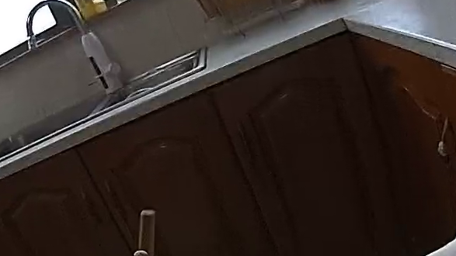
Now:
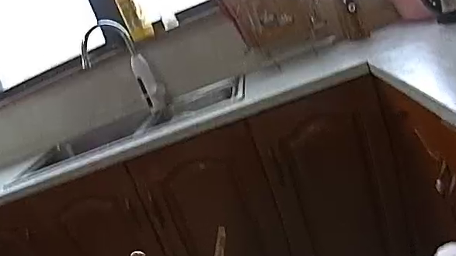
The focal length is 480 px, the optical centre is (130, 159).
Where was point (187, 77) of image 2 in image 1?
[144, 54]
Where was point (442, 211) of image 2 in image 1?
[443, 180]
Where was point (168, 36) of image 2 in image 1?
[121, 10]
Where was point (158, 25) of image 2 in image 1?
[111, 0]
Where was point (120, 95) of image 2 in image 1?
[72, 79]
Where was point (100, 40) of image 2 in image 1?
[49, 21]
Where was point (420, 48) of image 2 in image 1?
[401, 1]
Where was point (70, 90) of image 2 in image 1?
[19, 76]
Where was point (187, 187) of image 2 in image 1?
[148, 171]
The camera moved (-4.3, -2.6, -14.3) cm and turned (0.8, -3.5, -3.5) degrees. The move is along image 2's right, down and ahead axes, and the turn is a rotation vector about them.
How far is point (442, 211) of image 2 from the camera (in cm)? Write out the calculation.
In image 1: (443, 180)
Lens distortion: too large to triangulate
Depth by eye ≈ 80.7 cm
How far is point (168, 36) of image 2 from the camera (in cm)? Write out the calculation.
In image 1: (121, 10)
Lens distortion: too large to triangulate
Depth by eye ≈ 173.6 cm
